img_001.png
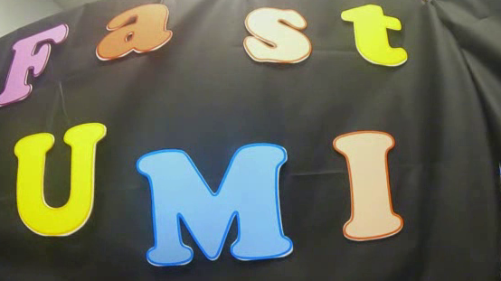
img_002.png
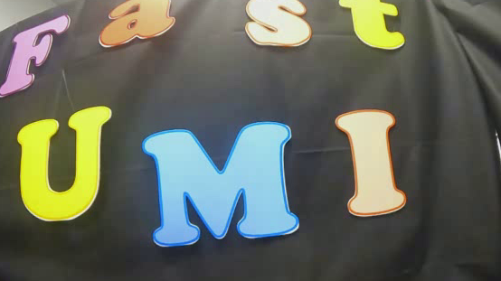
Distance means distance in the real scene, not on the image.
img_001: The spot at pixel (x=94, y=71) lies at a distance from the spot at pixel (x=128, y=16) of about 223 mm.
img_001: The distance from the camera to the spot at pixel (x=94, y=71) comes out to 689 mm.
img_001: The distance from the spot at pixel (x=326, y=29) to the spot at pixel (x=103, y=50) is 607 mm.
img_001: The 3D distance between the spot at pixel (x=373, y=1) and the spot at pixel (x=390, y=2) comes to 64 mm.
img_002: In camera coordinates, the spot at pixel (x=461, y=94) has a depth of 626 mm.
